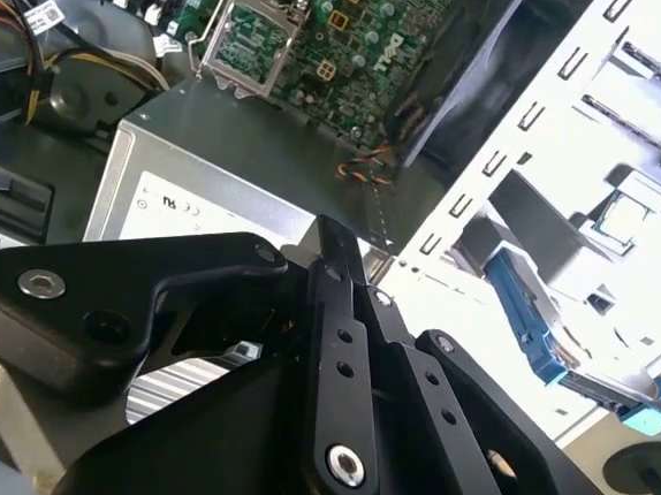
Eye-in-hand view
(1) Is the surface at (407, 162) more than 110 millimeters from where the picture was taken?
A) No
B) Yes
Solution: B
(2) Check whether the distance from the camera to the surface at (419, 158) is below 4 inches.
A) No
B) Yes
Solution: A
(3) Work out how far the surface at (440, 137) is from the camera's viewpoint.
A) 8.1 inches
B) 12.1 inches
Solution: A
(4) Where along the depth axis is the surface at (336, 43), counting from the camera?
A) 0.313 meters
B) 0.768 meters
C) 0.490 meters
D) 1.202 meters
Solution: A
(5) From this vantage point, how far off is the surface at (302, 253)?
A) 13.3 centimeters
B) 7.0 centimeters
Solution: A
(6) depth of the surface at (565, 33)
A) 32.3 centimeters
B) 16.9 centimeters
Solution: B
